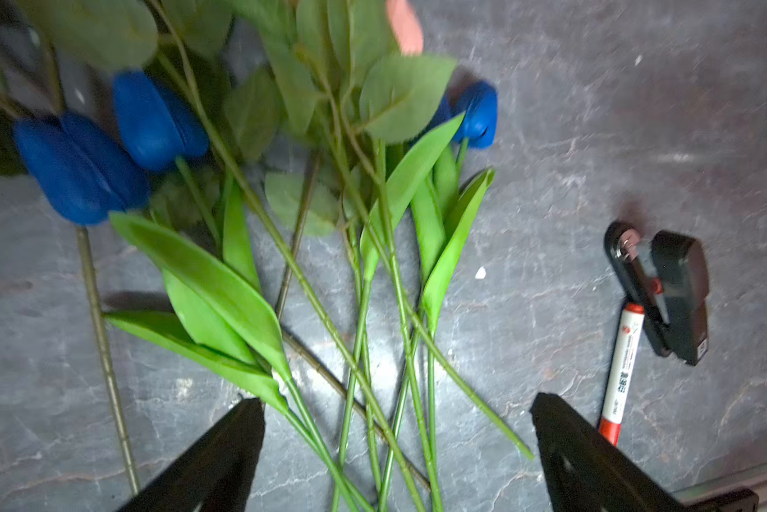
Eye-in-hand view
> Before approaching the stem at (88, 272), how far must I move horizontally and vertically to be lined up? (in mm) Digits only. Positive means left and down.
162, -2
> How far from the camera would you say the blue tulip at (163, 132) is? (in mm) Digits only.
136
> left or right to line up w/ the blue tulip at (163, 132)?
left
